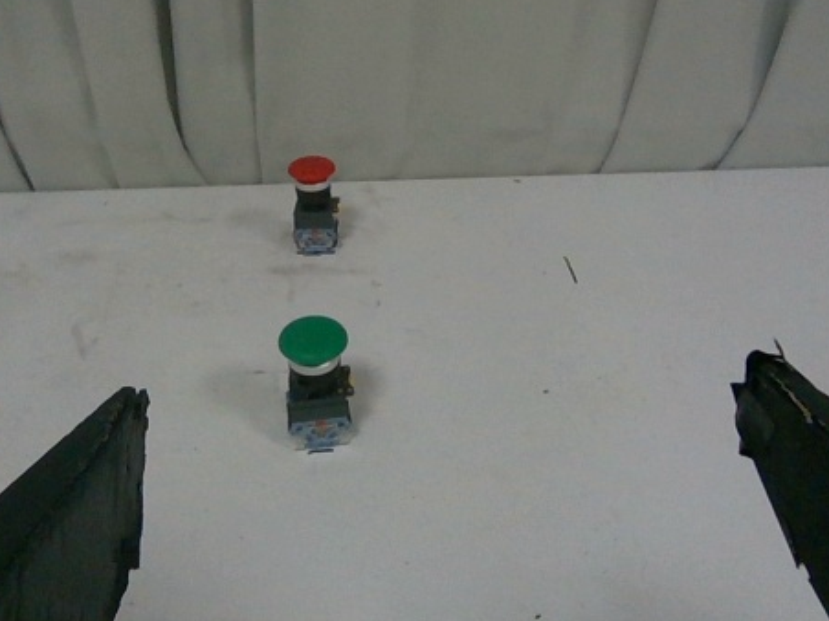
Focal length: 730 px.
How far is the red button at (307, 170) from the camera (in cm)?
57.1
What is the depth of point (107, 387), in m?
0.477
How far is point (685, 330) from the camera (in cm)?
51.0
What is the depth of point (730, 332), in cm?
50.7
